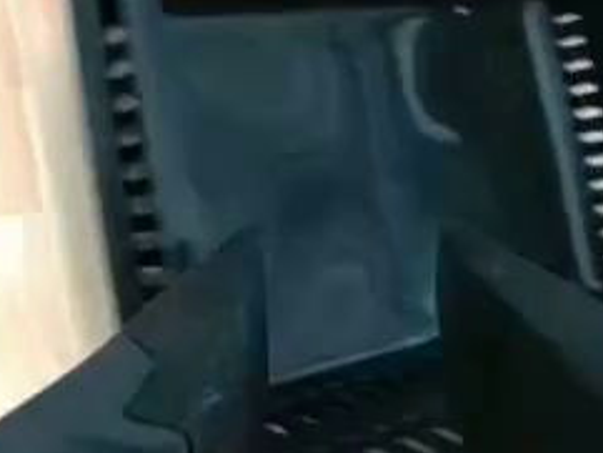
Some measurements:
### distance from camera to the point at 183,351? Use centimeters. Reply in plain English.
Relative to the camera, the point at 183,351 sits at a depth of 7 cm.

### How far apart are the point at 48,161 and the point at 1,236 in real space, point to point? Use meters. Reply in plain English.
The point at 48,161 and the point at 1,236 are 0.04 m apart.

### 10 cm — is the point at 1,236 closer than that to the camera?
no

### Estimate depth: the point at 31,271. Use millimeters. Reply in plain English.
From the viewpoint of this photo, the point at 31,271 is 336 mm away.

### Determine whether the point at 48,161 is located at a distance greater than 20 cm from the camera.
yes

